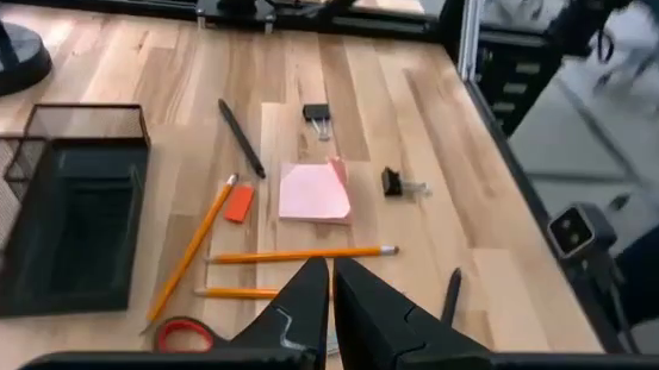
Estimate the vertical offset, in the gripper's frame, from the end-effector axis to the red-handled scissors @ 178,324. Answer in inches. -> down by 5.3 in
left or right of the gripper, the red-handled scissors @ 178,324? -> left
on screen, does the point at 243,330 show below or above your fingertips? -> below
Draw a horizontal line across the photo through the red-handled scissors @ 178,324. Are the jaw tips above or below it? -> above
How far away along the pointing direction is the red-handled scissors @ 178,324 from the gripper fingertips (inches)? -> 6.3 in
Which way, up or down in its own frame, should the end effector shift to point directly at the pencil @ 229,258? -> down
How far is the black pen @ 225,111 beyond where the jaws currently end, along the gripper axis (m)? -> 0.390 m
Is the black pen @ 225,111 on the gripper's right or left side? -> left
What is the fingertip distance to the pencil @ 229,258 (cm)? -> 25.2 cm
